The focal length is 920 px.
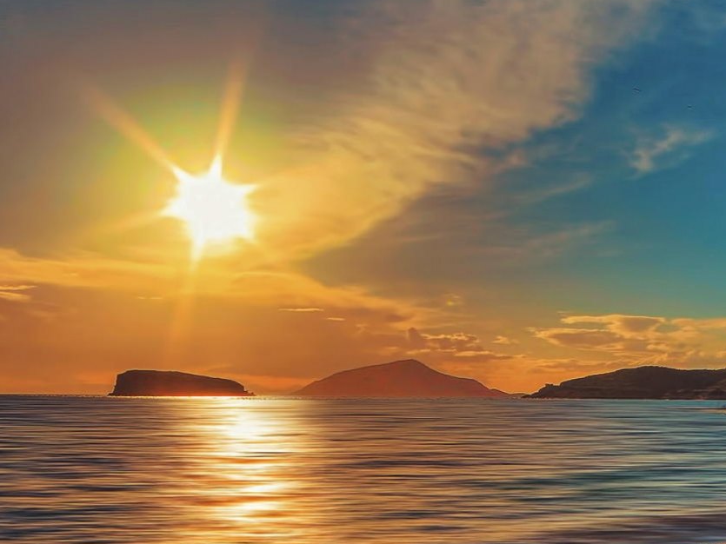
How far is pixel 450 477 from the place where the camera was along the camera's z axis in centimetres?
3189

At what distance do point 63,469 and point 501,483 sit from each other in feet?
60.6

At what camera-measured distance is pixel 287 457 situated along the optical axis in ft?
153

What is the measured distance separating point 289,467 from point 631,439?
27.0 meters

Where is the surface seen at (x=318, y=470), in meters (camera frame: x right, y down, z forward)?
(-1.62, 8.04, 37.36)

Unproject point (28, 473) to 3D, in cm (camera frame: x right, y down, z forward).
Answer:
(-1205, 759, 3663)

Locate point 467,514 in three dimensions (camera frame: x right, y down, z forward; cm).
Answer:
(248, 576, 2125)

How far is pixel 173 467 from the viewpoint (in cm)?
4043

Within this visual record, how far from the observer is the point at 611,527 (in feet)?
59.6

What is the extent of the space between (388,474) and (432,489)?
21.8ft

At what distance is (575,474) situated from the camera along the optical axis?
31950 millimetres

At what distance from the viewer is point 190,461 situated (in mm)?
45106

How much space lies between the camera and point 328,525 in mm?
20470

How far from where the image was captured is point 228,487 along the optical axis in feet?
103

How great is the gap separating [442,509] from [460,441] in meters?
36.0

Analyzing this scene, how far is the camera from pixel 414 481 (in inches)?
1208

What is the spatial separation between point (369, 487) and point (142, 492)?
268 inches

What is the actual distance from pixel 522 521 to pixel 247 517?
691cm
